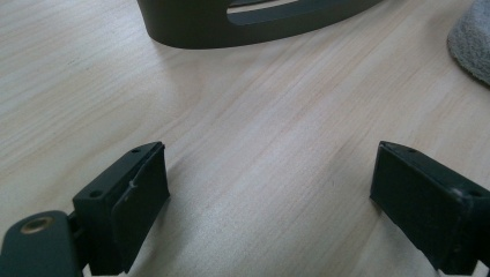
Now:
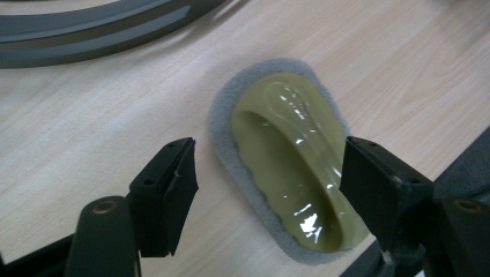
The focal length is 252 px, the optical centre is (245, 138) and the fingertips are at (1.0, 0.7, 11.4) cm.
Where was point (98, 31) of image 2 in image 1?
out of view
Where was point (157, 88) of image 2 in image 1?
[385, 42]
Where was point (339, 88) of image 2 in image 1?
out of view
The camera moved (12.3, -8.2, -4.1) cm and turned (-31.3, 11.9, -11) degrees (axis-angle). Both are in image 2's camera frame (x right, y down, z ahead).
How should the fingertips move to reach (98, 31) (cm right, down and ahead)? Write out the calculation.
Same point in image 1: out of view, so can't triangulate
Estimated depth ≈ 11.8 cm
Right of the camera = (x - centre x) × depth / focal length = (98 - 245) × 11.8 / 252 = -6.9 cm
Down from the camera = (y - centre y) × depth / focal length = (31 - 138) × 11.8 / 252 = -5.0 cm
Offset = (right, down, depth) - fingertips = (-6.9, -5.0, 11.8) - (1.0, 0.7, 11.4) = (-7.9, -5.7, 0.4) cm
If I closed now, would that point be between the fingertips? no
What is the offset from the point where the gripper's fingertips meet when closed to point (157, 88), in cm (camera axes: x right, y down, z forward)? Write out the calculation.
Same point in image 1: (385, 42)
Lens distortion: small
Corrected for the turn = (385, 42) rotated by (31.3, -11.9, 11) degrees = (399, -113)
Disparity in x = 399 - 157 = 242 px
Pixels from centre = 399 - 245 = 154 px
Depth = (focal length × move right - pixels from centre × move ahead) / disparity = (252 × 12.3 - 154 × (-4.1)) / 242 = (3099.6 - (-631.4)) / 242 = 3731 / 242 = 15.4 cm
Right of the camera = (x - centre x) × depth / focal length = (157 - 245) × 15.4 / 252 = -5.4 cm
Down from the camera = (y - centre y) × depth / focal length = (88 - 138) × 15.4 / 252 = -3.1 cm
Offset = (right, down, depth) - fingertips = (-5.4, -3.1, 15.4) - (1.0, 0.7, 11.4) = (-6.4, -3.8, 4.0) cm
If I closed now, would that point be between the fingertips? no
